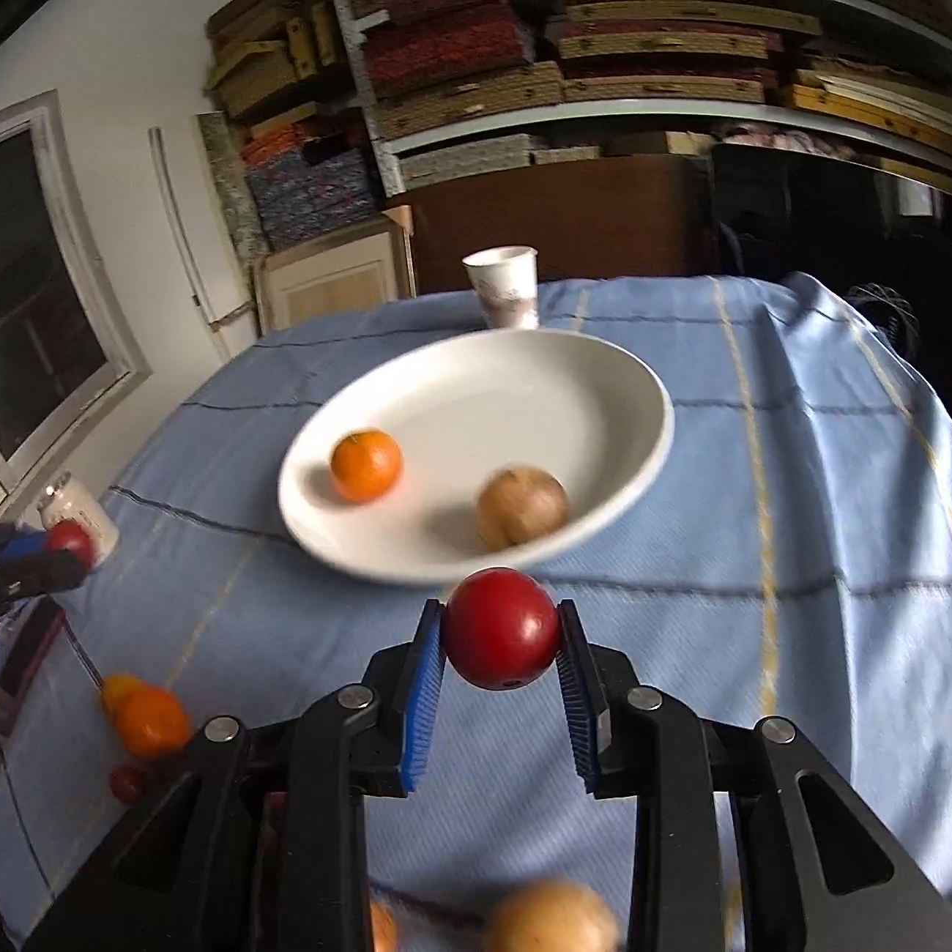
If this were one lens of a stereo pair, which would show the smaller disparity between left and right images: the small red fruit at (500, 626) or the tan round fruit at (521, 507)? The tan round fruit
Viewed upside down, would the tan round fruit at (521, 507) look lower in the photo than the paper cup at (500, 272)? No
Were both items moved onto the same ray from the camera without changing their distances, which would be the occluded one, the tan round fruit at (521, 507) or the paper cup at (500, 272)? The paper cup
